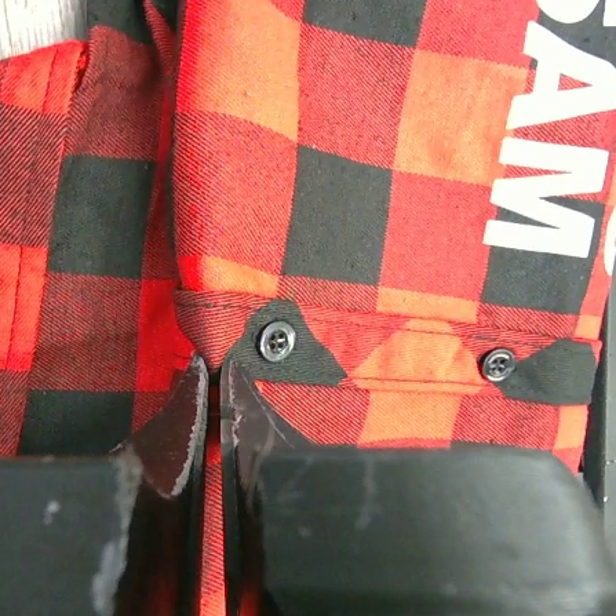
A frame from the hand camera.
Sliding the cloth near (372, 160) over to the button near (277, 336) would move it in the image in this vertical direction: down.
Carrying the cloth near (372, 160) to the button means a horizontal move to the left in the frame.
